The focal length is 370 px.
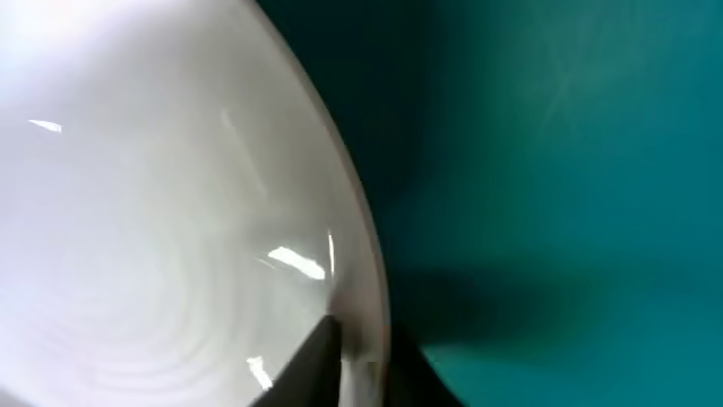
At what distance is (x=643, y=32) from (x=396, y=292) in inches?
2.96

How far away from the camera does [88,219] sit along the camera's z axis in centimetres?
10.7

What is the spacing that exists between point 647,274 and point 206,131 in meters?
0.110

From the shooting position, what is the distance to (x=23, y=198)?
0.360 ft

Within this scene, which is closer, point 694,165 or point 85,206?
point 694,165

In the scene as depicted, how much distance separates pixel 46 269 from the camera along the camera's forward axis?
115 millimetres

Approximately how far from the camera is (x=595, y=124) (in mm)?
74

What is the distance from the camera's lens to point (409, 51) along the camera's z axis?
0.076 metres

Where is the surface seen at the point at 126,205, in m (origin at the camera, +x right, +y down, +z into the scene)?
(-0.067, 0.000, 0.104)

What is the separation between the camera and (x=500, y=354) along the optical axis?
96mm

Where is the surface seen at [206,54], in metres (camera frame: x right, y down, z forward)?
(-0.037, -0.035, 0.086)

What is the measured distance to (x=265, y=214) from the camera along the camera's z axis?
3.78 inches

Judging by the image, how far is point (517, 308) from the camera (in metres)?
0.091

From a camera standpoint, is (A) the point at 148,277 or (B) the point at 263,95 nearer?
(B) the point at 263,95

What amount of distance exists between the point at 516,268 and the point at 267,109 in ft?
0.231

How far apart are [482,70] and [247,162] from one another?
59 mm

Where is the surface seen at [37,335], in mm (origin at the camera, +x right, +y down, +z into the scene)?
(-110, 45, 123)

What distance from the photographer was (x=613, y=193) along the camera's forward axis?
0.078m

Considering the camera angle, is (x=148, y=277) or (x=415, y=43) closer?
(x=415, y=43)

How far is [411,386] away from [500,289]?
40 millimetres
